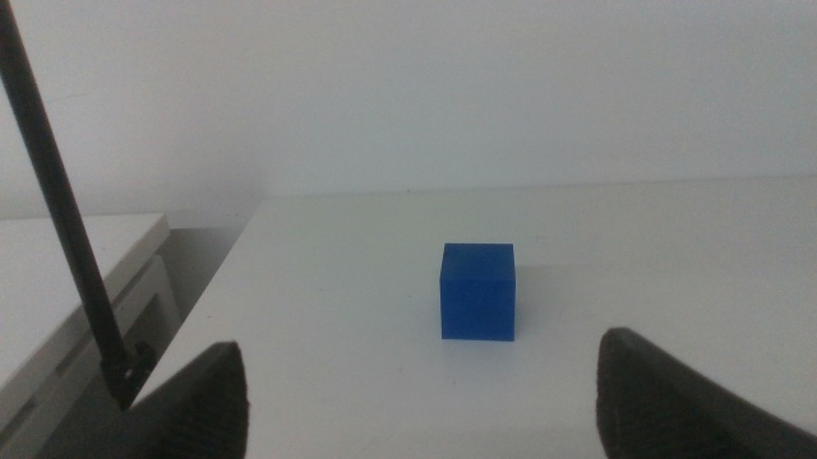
If a sheet slid horizontally across the camera's lens and covered the thin black rod @ (18, 77) before the blue cube @ (478, 274), which side did it come in from, right or left?
(A) right
(B) left
Answer: (B)
If the photo is rotated 180 degrees, on which side of the blue cube @ (478, 274) does the thin black rod @ (18, 77) appear, right or left?
(A) right
(B) left
Answer: (A)
